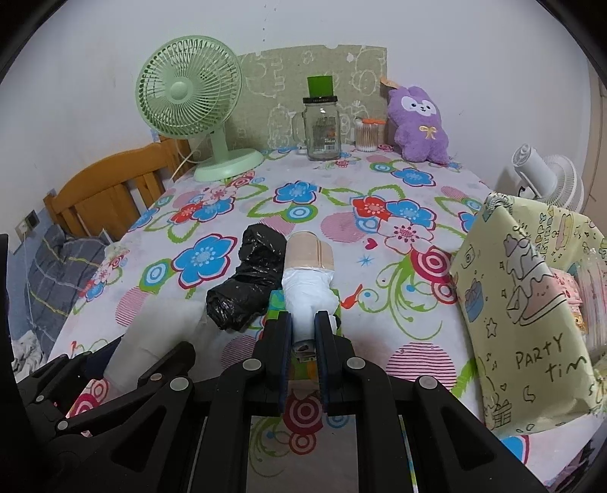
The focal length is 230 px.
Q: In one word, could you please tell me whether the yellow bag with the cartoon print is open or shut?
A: Open
Q: The green fan seen at (190,102): less than 0.61 meters from camera?
A: Yep
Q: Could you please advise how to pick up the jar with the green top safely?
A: Grip its body gently but firmly.
Q: What's the distance between the purple plush toy seen at (419,123) and the black plastic bag roll seen at (250,281)? Round it.
A: A string stretched from the purple plush toy seen at (419,123) to the black plastic bag roll seen at (250,281) would measure 0.48 meters.
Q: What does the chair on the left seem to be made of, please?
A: The chair seems to be made of wood.
